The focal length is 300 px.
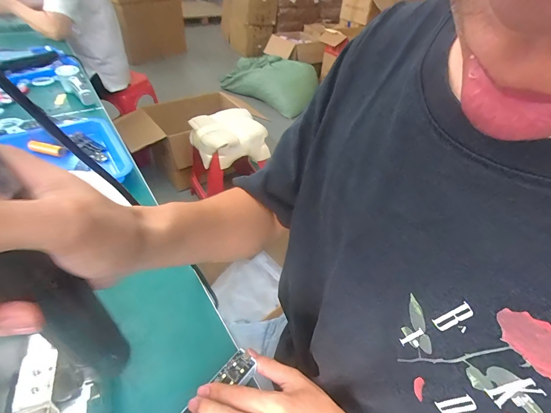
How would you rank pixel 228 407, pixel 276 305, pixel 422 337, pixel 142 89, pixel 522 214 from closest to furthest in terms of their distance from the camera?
pixel 522 214, pixel 422 337, pixel 228 407, pixel 276 305, pixel 142 89

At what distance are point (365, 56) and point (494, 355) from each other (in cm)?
24.6

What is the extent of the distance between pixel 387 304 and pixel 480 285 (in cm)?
8.0

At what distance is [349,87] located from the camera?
282 millimetres

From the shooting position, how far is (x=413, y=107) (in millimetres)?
208

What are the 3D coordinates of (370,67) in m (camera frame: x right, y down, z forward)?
(0.084, -0.122, 0.265)

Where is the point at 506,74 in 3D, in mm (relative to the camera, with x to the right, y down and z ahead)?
(57, -33, 75)

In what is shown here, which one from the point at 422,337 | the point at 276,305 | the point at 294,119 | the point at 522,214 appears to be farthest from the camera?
the point at 294,119

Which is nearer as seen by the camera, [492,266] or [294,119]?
[492,266]

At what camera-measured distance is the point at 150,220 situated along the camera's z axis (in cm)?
20.2

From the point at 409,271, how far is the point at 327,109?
0.17 m

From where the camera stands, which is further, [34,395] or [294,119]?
[294,119]

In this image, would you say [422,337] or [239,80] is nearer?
[422,337]

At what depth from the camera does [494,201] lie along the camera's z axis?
167 mm

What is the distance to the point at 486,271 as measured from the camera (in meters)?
0.17

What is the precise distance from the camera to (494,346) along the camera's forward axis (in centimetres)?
17.6

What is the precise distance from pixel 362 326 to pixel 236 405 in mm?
136

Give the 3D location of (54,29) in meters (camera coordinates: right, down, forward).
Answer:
(-0.902, -0.721, 1.232)

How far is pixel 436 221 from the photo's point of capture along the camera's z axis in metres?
0.20

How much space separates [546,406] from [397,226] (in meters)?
0.12

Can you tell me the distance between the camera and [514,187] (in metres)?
0.16

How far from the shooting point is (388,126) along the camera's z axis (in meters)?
0.23

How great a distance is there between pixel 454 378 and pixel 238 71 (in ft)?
9.41
